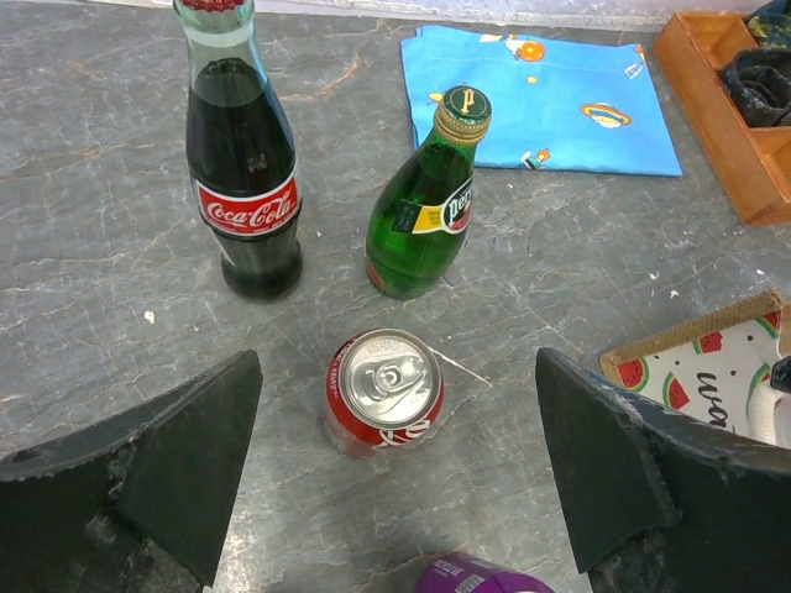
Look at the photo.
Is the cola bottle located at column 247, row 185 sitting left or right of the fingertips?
left

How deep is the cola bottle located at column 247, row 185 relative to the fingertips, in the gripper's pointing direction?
approx. 11.4 centimetres

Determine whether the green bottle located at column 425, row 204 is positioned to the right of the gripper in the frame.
yep

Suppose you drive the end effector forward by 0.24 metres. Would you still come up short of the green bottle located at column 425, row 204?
nope

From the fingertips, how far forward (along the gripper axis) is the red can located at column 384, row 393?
approx. 3.9 centimetres

